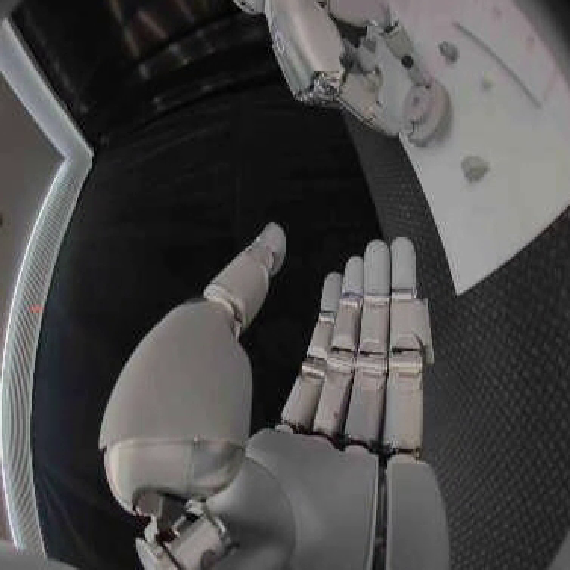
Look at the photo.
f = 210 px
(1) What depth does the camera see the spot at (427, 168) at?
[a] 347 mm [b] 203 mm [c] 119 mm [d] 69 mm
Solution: b
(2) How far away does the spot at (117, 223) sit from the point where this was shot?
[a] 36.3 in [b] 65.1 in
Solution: a
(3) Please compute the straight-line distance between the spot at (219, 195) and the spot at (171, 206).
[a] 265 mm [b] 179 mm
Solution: a
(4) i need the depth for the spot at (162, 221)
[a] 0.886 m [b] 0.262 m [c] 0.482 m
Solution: a
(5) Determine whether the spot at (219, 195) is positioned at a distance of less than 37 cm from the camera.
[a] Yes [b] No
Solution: b
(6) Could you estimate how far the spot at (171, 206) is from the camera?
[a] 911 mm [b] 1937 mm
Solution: a
